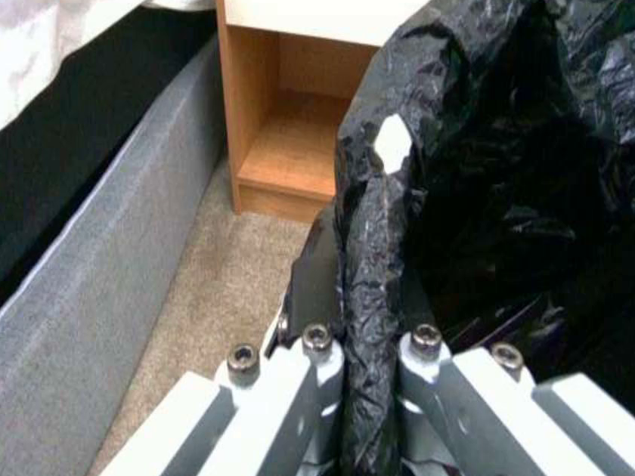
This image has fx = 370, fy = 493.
### Give the depth of point (203, 77) relative to the camera. (in m) A rough figure will do.
approximately 0.70 meters

### Give the depth of point (148, 270) relative to the camera. (in m) A rough figure will do.
approximately 0.53 meters

### Give the depth of point (159, 287) relative to the camera. (in m) A rough figure will do.
approximately 0.57 meters

### Give the depth of point (216, 36) relative to the camera. (in m) A rough figure will do.
approximately 0.77 meters

